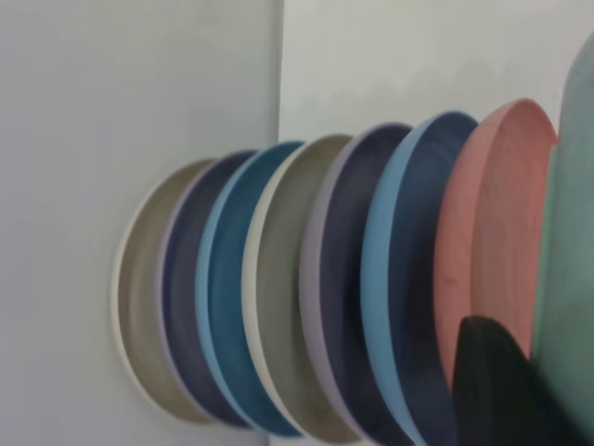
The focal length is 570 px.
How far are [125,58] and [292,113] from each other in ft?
0.607

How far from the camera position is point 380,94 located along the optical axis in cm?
51.1

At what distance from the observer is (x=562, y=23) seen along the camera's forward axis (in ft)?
1.421

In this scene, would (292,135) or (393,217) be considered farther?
(292,135)

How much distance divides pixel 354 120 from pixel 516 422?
45.5cm

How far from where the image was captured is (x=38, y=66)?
367 millimetres

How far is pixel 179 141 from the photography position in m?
0.465

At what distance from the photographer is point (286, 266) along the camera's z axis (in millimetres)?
319

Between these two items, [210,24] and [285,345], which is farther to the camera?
[210,24]

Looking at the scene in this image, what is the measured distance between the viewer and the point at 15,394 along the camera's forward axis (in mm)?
350

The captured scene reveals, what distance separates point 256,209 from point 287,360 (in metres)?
0.085

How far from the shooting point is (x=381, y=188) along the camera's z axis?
28.3 centimetres

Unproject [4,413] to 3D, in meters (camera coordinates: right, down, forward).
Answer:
(-0.179, 0.110, 0.344)

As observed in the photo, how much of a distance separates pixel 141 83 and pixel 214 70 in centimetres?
8.7

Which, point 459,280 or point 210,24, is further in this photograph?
point 210,24

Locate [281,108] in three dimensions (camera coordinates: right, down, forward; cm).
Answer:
(-2.2, -12.2, 57.0)

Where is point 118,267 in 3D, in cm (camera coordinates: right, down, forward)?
(-11.9, 2.4, 36.9)

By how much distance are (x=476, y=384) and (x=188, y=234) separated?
0.270 m

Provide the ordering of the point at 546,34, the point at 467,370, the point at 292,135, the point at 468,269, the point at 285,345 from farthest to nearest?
the point at 292,135 → the point at 546,34 → the point at 285,345 → the point at 468,269 → the point at 467,370

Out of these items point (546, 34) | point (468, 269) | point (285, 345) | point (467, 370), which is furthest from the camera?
point (546, 34)

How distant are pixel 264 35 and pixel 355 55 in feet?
0.317

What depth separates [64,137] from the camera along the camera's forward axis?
14.93 inches

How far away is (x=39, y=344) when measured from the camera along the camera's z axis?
0.362m
